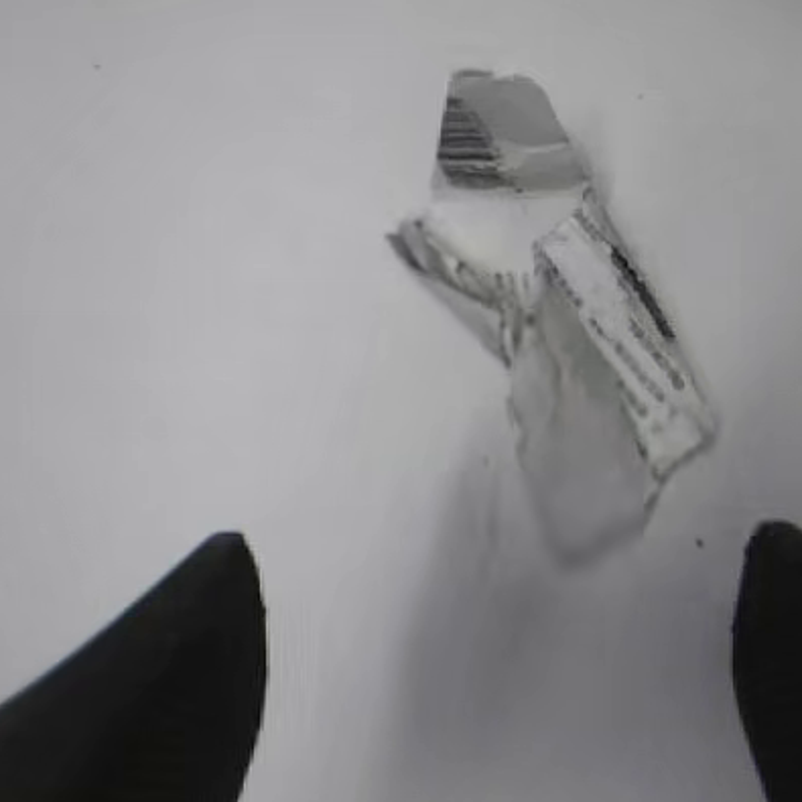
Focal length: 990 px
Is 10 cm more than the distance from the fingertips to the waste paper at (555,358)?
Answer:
Yes
